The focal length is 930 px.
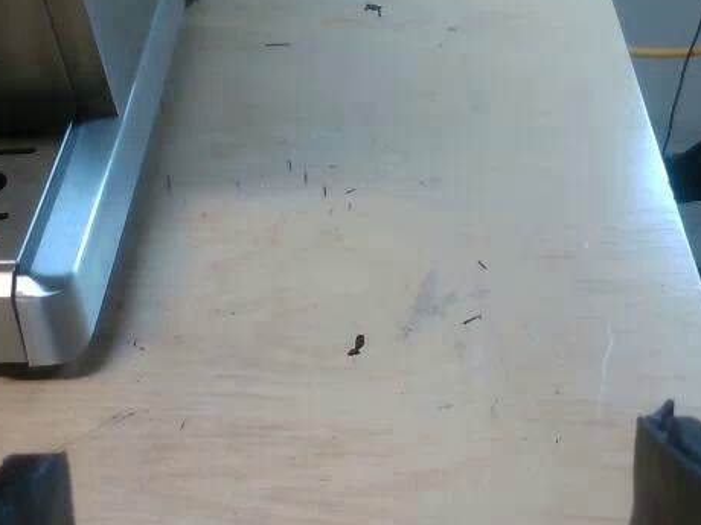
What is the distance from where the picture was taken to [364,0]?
65.2 cm

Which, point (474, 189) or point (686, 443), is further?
point (474, 189)

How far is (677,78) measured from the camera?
1.296 m

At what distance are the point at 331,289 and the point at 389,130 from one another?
0.132m

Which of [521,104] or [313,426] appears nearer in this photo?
[313,426]

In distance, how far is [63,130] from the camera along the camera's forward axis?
1.529 feet

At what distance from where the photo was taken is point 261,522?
14.47 inches

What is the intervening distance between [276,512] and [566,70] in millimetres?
342

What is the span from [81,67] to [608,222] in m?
0.275

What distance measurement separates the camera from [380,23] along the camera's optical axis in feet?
2.065

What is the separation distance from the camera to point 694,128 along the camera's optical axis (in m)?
1.360

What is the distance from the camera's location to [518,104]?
557mm

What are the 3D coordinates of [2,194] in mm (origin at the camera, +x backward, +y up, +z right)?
(-432, 32, -161)

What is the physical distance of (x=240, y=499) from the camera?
37.5cm

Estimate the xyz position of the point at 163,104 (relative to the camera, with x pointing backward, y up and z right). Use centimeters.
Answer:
(-57.7, 9.8, -11.5)

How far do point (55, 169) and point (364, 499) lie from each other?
8.43 inches

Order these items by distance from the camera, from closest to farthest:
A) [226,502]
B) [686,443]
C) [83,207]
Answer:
[686,443]
[226,502]
[83,207]
